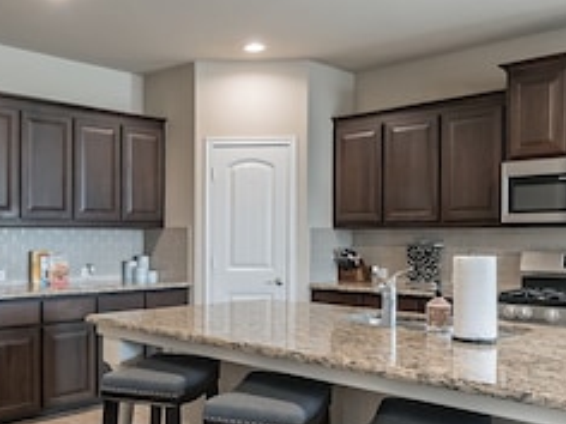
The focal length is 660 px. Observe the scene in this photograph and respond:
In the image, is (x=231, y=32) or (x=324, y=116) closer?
(x=231, y=32)

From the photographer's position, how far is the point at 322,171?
18.3ft

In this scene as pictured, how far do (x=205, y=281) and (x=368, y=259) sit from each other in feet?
4.57

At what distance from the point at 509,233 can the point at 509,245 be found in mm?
85

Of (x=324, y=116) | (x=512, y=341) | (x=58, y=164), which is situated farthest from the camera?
(x=324, y=116)

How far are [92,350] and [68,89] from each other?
2174 millimetres

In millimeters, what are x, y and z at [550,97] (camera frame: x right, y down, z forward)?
(1604, -715, 4538)

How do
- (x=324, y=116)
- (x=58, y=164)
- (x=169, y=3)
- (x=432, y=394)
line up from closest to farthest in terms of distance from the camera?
(x=432, y=394) → (x=169, y=3) → (x=58, y=164) → (x=324, y=116)

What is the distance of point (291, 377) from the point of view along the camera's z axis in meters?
2.41

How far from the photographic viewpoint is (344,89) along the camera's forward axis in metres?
5.88

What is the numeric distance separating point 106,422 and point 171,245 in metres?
3.06

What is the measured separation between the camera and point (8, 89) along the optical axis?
4.80 m

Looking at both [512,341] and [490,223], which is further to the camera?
[490,223]

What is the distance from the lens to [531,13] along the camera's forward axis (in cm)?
454

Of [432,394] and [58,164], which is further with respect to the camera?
[58,164]

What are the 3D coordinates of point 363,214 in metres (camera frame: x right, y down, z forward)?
(0.58, 0.02, 5.45)

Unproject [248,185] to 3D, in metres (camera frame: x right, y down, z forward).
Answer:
(-0.32, -0.21, 5.40)

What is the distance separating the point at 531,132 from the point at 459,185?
2.04 ft

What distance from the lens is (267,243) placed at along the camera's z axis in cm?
538

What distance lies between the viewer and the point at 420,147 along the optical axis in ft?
17.1

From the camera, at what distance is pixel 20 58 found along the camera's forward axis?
4.90m

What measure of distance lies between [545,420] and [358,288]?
136 inches

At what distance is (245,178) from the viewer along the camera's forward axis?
5398 millimetres
